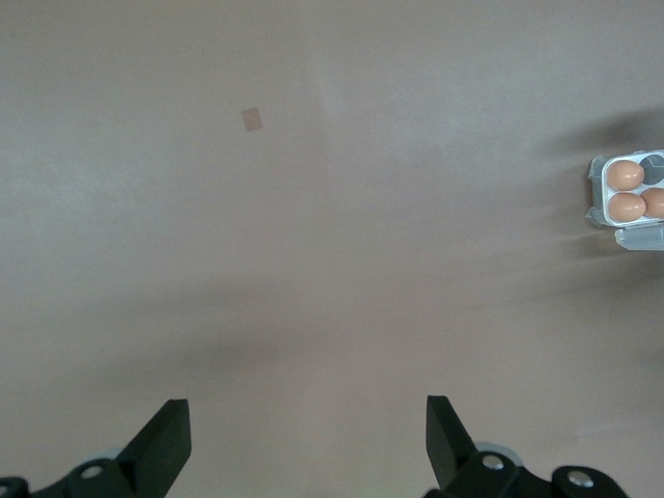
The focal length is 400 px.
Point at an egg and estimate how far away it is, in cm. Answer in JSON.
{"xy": [626, 173], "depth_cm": 54.3}
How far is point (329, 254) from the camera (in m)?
0.595
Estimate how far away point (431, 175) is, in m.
0.580
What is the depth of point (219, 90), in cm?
55.6
